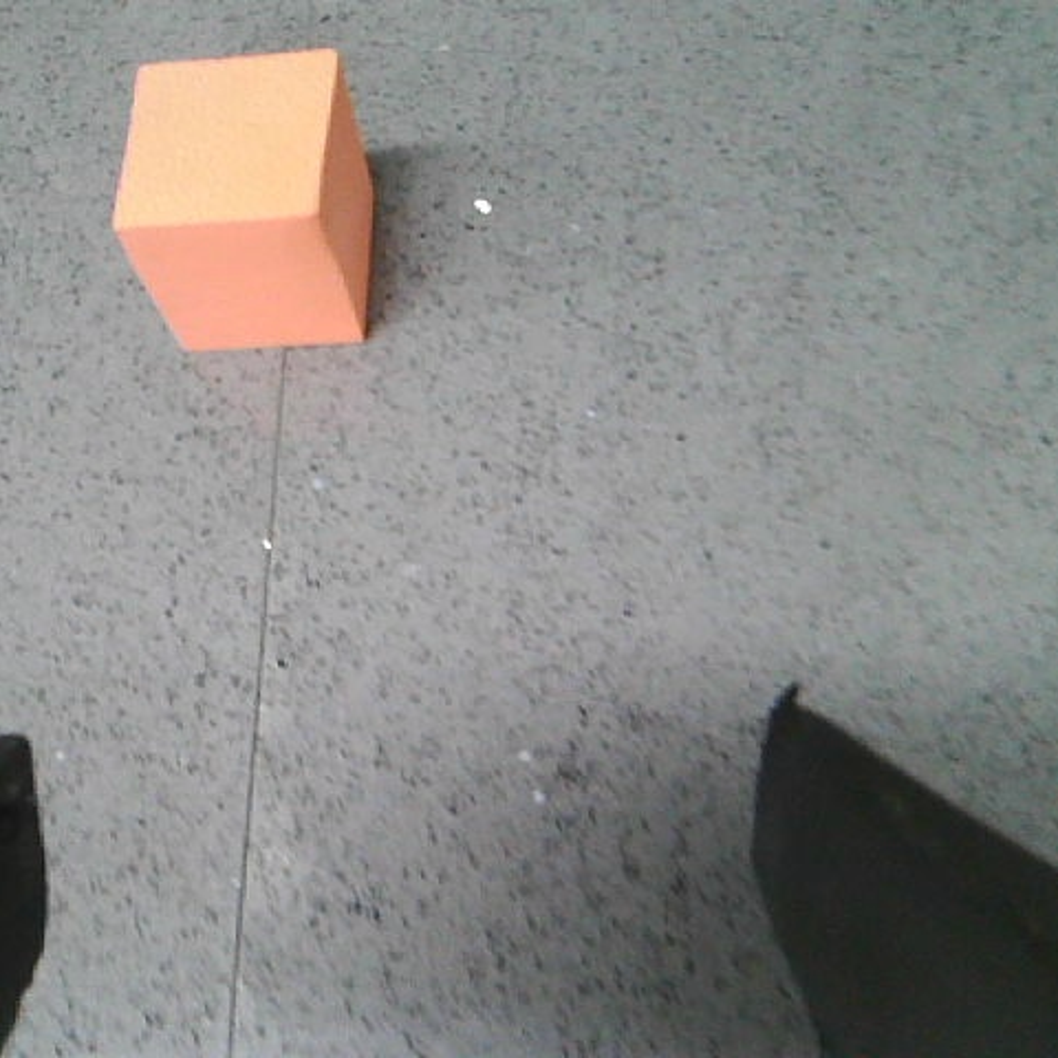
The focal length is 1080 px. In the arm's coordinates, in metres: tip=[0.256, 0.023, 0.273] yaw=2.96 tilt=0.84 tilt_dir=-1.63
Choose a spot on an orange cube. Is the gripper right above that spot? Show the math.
Orange cube: at (241, 221)
Spot straight below the gripper: (502, 944)
Gap right in the image ~ -0.054 m
Gap up in the image ~ 0.176 m
Image right, in the arm's axes = (cos(yaw), sin(yaw)) = (cos(2.96), sin(2.96)) = (-0.984, 0.181)
Image up, in the arm's axes = (-sin(yaw), cos(yaw)) = (-0.181, -0.984)
Move = gap right * image right + gap up * image up = -0.054 * (-0.984, 0.181) + 0.176 * (-0.181, -0.984) = (0.021, -0.183) m
Target = tip + move = (0.256, 0.023) + (0.021, -0.183) = (0.277, -0.160) m
Length of the move = sqrt(0.021**2 + (-0.183)**2) = 0.184 m
Lined up (within 0.02 m)? 0.184 >= 0.02, so no
